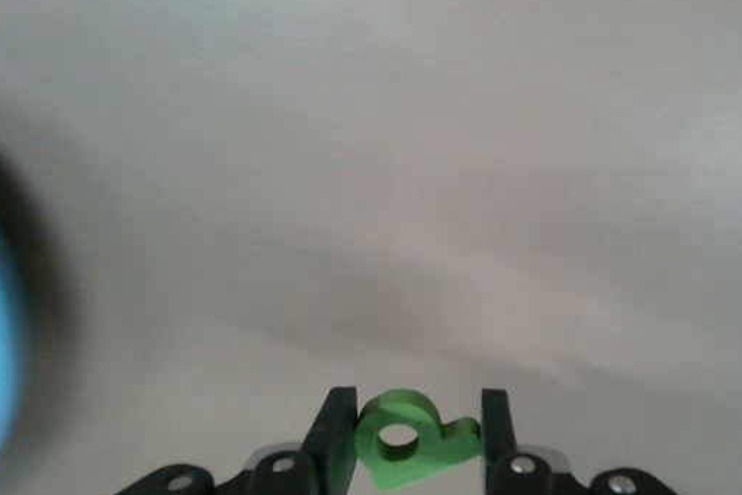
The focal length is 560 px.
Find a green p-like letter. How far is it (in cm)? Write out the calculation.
Location: (442, 446)
Endpoints: (397, 389), (432, 473)
Apparent size = √((432 − 397)² + (473 − 389)²) = 91 px
Actual size ≈ 2.6 cm
Distance = focal length × actual size / apparent size = 560 × 2.6 / 91 = 16.0 cm
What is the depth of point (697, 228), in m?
0.199
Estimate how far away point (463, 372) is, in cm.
21.7
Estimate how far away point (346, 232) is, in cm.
21.1
